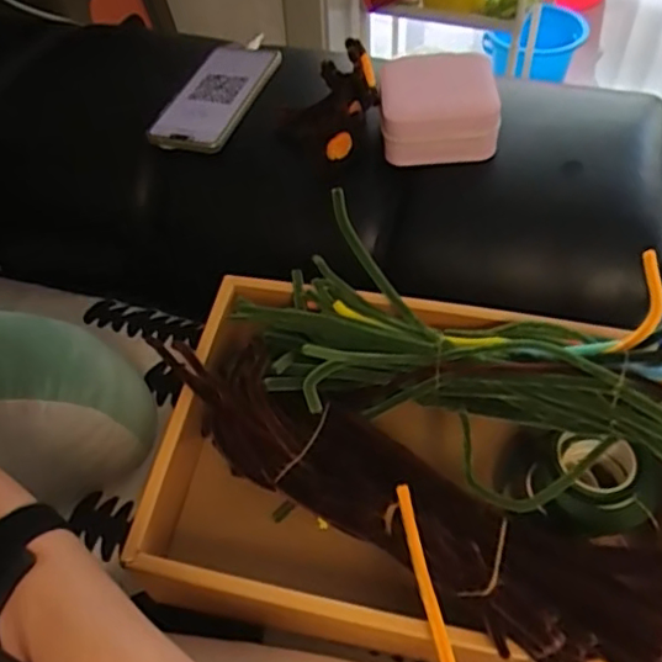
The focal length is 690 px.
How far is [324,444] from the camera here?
46.9 centimetres

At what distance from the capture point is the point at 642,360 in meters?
0.423

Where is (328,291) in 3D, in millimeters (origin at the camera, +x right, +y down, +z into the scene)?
(-2, -30, 528)

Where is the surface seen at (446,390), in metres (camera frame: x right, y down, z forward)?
(0.081, 0.041, 0.491)

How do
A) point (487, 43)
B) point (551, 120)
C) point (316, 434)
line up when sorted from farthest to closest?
1. point (487, 43)
2. point (551, 120)
3. point (316, 434)

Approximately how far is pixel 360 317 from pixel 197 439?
0.154 metres

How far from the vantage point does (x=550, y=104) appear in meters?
0.649

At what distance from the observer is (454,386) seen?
19.20 inches

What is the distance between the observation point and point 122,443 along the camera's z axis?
54.5 cm

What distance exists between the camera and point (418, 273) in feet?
2.067

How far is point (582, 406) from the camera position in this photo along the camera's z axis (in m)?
0.441

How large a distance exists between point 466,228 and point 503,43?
83.7 centimetres

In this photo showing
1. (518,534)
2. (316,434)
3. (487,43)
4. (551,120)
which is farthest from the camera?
(487,43)

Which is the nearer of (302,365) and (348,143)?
(302,365)

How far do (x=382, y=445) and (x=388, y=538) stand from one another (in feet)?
0.192

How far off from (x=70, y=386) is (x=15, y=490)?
0.160 meters

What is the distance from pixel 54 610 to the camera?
0.300 metres

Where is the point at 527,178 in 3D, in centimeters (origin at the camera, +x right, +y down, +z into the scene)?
(16.9, -13.2, 59.7)

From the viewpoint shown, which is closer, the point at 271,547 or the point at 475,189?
the point at 271,547

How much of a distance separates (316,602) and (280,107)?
16.78 inches

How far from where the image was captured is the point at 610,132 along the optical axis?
24.95 inches

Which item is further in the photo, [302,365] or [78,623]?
[302,365]

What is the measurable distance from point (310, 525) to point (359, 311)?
0.158 meters
